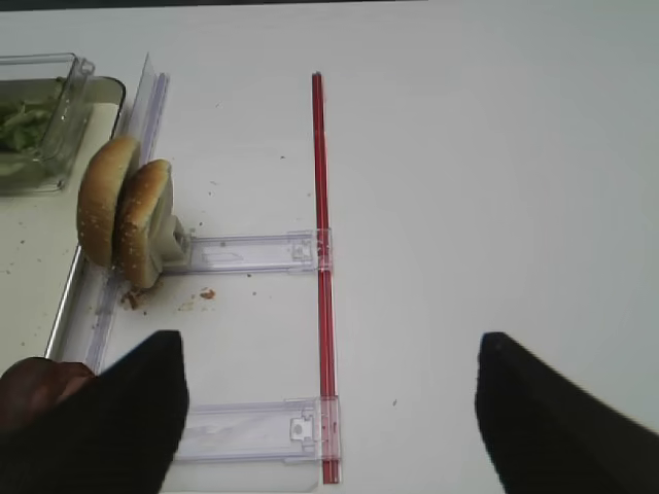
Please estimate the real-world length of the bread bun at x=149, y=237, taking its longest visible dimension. ~8.7 centimetres
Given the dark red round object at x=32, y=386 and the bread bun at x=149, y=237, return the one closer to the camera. the dark red round object
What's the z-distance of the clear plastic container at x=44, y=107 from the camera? ~47.3 centimetres
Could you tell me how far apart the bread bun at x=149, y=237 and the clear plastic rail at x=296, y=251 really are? ~11.6 centimetres
